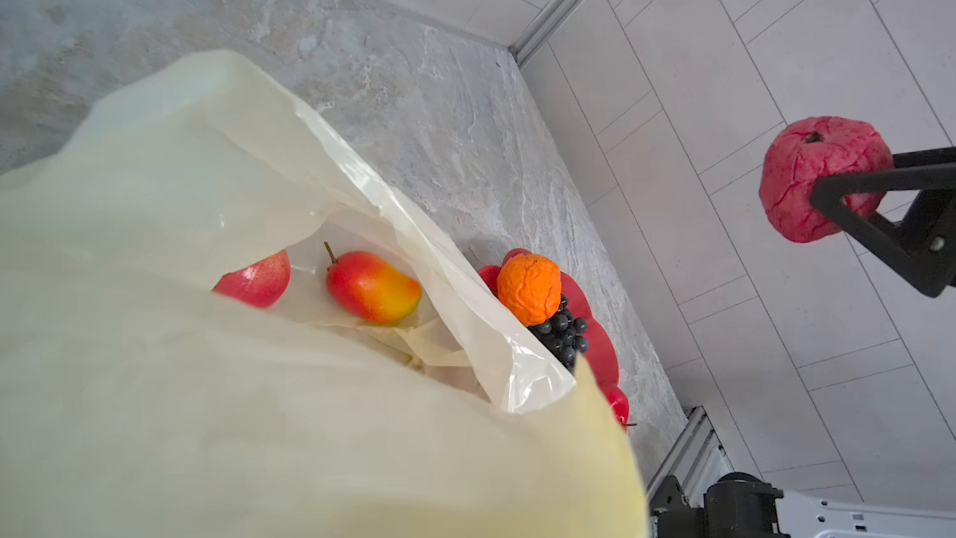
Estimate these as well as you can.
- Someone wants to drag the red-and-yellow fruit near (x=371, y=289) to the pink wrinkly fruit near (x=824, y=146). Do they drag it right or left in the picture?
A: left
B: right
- B
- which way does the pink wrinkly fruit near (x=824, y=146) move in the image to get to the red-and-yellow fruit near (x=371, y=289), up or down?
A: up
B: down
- B
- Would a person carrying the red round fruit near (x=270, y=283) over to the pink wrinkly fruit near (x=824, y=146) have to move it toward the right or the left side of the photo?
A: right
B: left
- A
